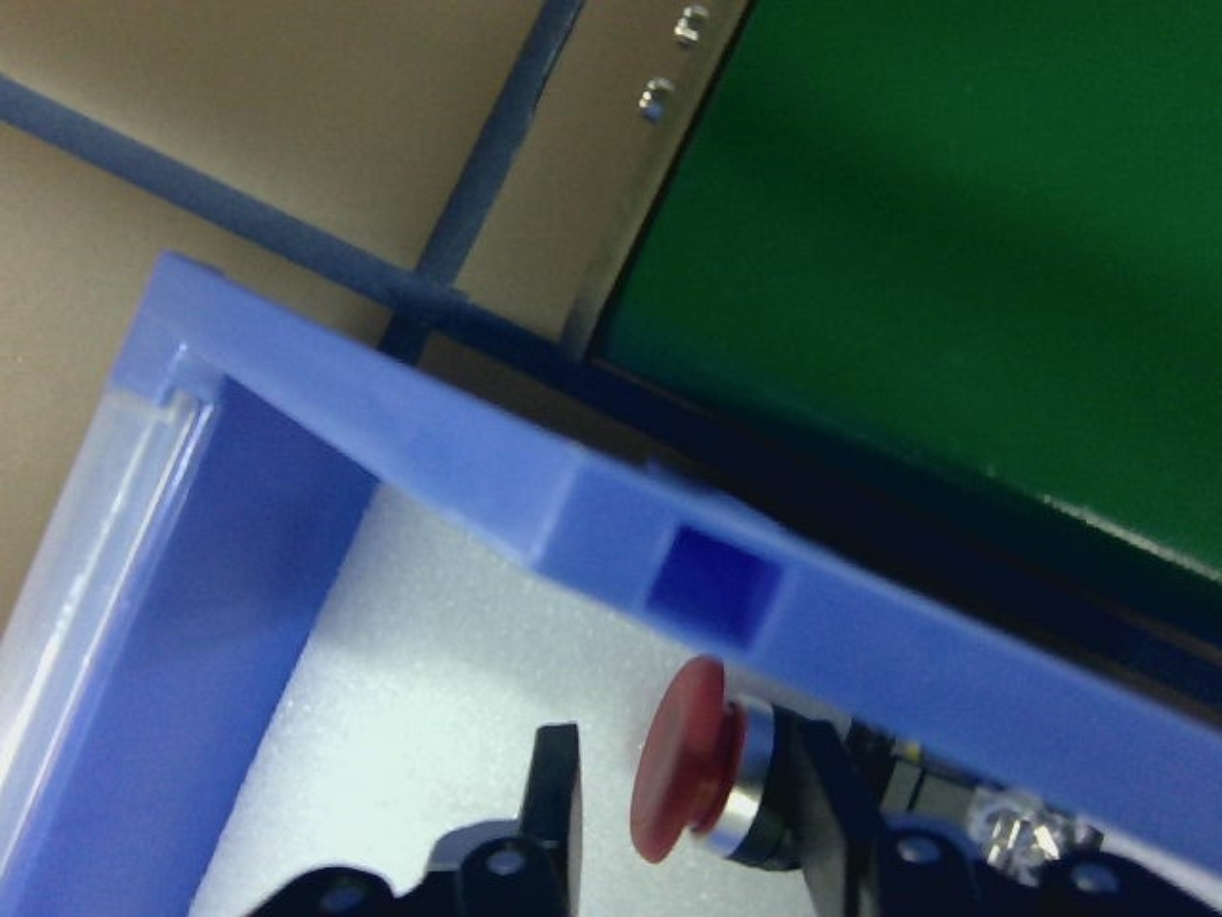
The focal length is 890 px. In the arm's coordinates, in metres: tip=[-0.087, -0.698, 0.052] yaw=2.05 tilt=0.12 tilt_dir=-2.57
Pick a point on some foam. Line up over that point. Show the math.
Foam: at (443, 650)
Where the gripper would land: (684, 779)
Error right in the picture ≈ -0.050 m
Error up in the picture ≈ 0.019 m
Picture right, in the arm's axes = (cos(yaw), sin(yaw)) = (cos(2.05), sin(2.05)) = (-0.461, 0.887)
Picture up, in the arm's axes = (-sin(yaw), cos(yaw)) = (-0.887, -0.461)
Move = error right × picture right + error up × picture up = -0.050 × (-0.461, 0.887) + 0.019 × (-0.887, -0.461) = (0.006, -0.053) m
New position = tip + move = (-0.087, -0.698) + (0.006, -0.053) = (-0.081, -0.751) m
Distance to move = √(0.006² + (-0.053)²) = 0.053 m
Lined up already (within 0.02 m)? 0.053 ≥ 0.02, so no
